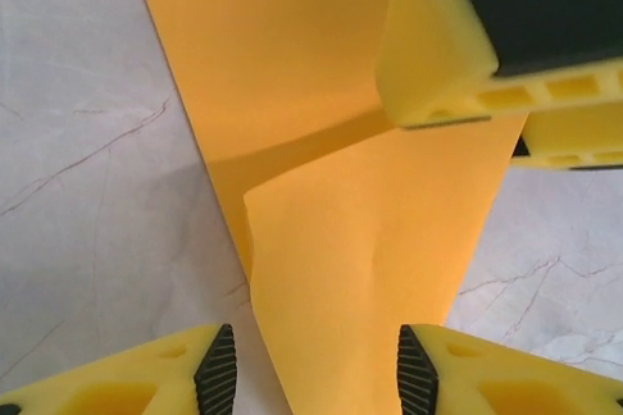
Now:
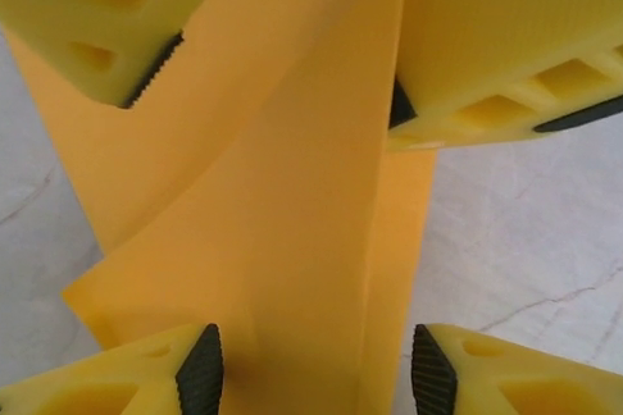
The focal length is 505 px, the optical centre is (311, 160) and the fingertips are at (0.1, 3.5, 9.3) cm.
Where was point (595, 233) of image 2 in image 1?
[530, 240]
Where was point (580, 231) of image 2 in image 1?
[522, 236]
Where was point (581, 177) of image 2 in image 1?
[526, 200]
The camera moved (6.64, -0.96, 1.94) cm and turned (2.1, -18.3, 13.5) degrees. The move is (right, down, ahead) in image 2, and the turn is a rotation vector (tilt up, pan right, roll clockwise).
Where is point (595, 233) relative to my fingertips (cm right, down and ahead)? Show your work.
Same point in image 1: (530, 240)
Lens distortion: small
Corrected for the turn = (530, 240) rotated by (-2.1, 18.3, -13.5) degrees = (782, 192)
Parallax in x = 782 − 595 = 187 px
Pixels from centre = 782 − 311 = 471 px
Depth = (focal length × move right − pixels from centre × move ahead) ÷ parallax = (505 × 6.64 − 471 × 1.94) ÷ 187 = (3353.2 − 913.74) ÷ 187 = 2439.46 ÷ 187 = 13.0 cm
Right of the camera = (x − centre x) × depth ÷ focal length = (595 − 311) × 13.0 ÷ 505 = 7.3 cm
Down from the camera = (y − centre y) × depth ÷ focal length = (233 − 160) × 13.0 ÷ 505 = 1.9 cm
From the fingertips = (right, down, depth) − fingertips = (7.3, 1.9, 13.0) − (0.1, 3.5, 9.3) = (7.2, -1.6, 3.7) cm
If I closed now, would that point be between the fingertips? no
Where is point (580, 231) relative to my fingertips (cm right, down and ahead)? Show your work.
Same point in image 1: (522, 236)
Lens distortion: small
Corrected for the turn = (522, 236) rotated by (-2.1, 18.3, -13.5) degrees = (769, 189)
Parallax in x = 769 − 580 = 189 px
Pixels from centre = 769 − 311 = 458 px
Depth = (focal length × move right − pixels from centre × move ahead) ÷ parallax = (505 × 6.64 − 458 × 1.94) ÷ 189 = (3353.2 − 888.52) ÷ 189 = 2464.68 ÷ 189 = 13.0 cm
Right of the camera = (x − centre x) × depth ÷ focal length = (580 − 311) × 13.0 ÷ 505 = 6.9 cm
Down from the camera = (y − centre y) × depth ÷ focal length = (231 − 160) × 13.0 ÷ 505 = 1.8 cm
From the fingertips = (right, down, depth) − fingertips = (6.9, 1.8, 13.0) − (0.1, 3.5, 9.3) = (6.8, -1.7, 3.7) cm
If I closed now, would that point be between the fingertips? no
